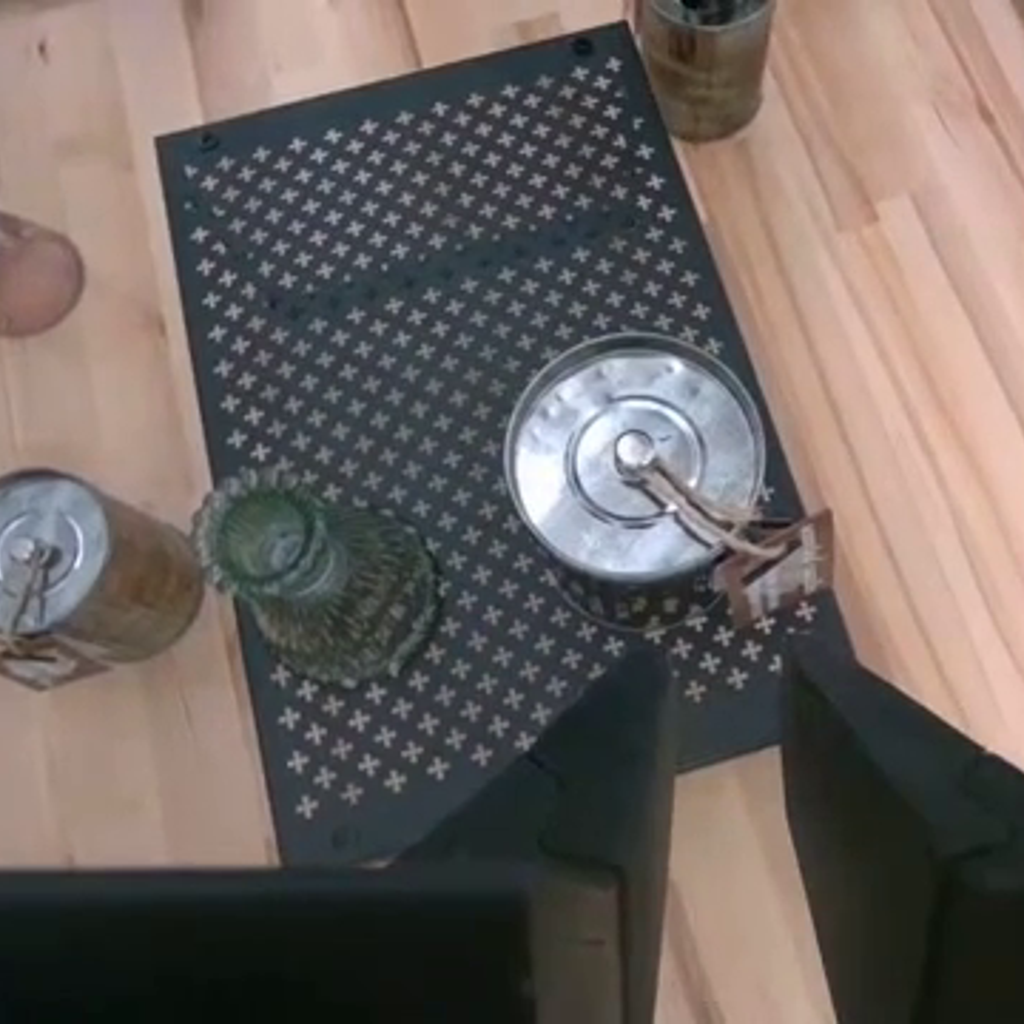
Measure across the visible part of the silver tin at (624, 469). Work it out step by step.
Actual size ≈ 7.4 cm
Opposite edges: (564, 562), (700, 352)
Apparent size = sqrt((700 - 564)^2 + (562 - 352)^2) = 250 px
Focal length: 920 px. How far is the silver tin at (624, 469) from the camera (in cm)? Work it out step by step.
Depth = focal length * actual size / apparent size = 920 * 7.4 / 250 = 27.2 cm
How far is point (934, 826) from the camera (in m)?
0.064
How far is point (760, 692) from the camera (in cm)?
33.4
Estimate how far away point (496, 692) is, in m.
0.335
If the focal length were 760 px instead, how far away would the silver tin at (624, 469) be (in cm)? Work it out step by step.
Depth = focal length * actual size / apparent size = 760 * 7.4 / 250 = 22.5 cm
